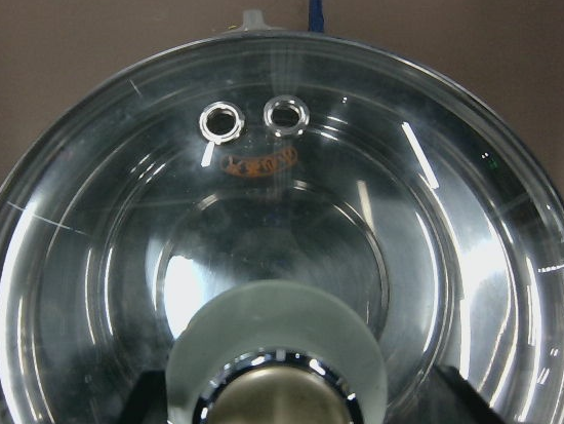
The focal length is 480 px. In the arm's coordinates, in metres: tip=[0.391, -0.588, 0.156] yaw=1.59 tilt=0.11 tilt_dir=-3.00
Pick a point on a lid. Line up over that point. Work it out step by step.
Lid: pixel (244, 169)
Spot straight below the gripper: (294, 382)
Gap right in the image ≈ -0.019 m
Gap up in the image ≈ 0.078 m
Image right, in the arm's axes = (cos(yaw), sin(yaw)) = (cos(1.59), sin(1.59)) = (-0.019, 1.000)
Image up, in the arm's axes = (-sin(yaw), cos(yaw)) = (-1.000, -0.019)
Move = gap right × image right + gap up × image up = -0.019 × (-0.019, 1.000) + 0.078 × (-1.000, -0.019) = (-0.078, -0.020) m
New position = tip + move = (0.391, -0.588) + (-0.078, -0.020) = (0.313, -0.608) m
Length of the move = √((-0.078)² + (-0.020)²) = 0.081 m
Already lined up (within 0.02 m)? 0.081 ≥ 0.02, so no
